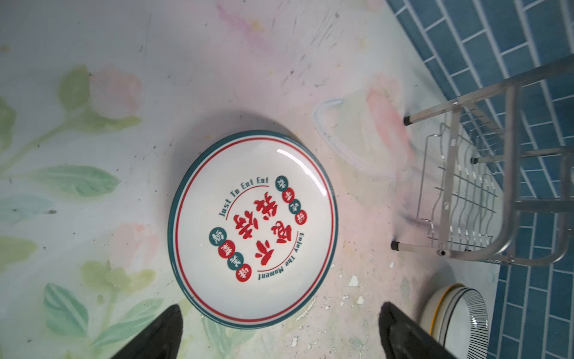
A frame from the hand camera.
Does the ray from the fingers go within 3.8 centimeters of the plate at pixel (x=252, y=228)?
[A] Yes [B] No
[B] No
What advance is still needed to bring the fingertips level with the plate at pixel (x=252, y=228)?
[A] 12.6 centimeters [B] 20.4 centimeters
[A] 12.6 centimeters
